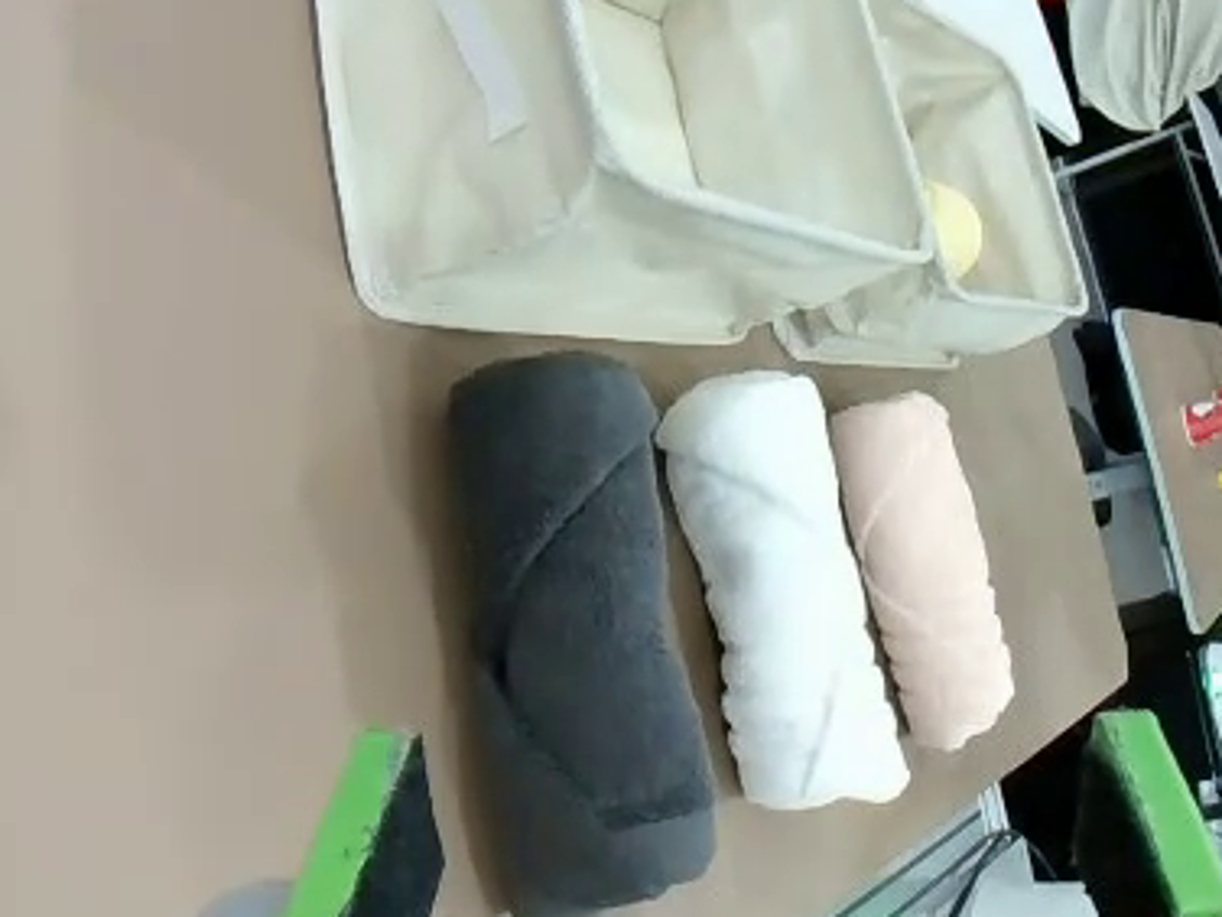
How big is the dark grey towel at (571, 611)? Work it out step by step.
Real size ≈ 20.4 cm
Edges: (532, 358), (617, 901)
Size in pixels = √((617 − 532)² + (901 − 358)²) = 550 px
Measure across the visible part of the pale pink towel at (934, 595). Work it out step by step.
Real size ≈ 21.0 cm
Edges: (878, 404), (975, 734)
Size in pixels = √((975 − 878)² + (734 − 404)²) = 344 px
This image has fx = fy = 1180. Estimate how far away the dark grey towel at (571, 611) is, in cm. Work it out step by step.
Distance from the camera = focal length × real size ÷ size in pixels = 1180 × 20.4 ÷ 550 = 43.8 cm
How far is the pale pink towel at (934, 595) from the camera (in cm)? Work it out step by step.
Distance from the camera = focal length × real size ÷ size in pixels = 1180 × 21.0 ÷ 344 = 72.0 cm
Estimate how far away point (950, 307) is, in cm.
71.7
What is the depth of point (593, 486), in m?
0.437
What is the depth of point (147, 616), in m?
0.338
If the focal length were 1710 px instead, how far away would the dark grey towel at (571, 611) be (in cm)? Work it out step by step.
Distance from the camera = focal length × real size ÷ size in pixels = 1710 × 20.4 ÷ 550 = 63.4 cm
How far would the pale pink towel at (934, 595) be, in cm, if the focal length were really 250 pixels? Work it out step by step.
Distance from the camera = focal length × real size ÷ size in pixels = 250 × 21.0 ÷ 344 = 15.3 cm
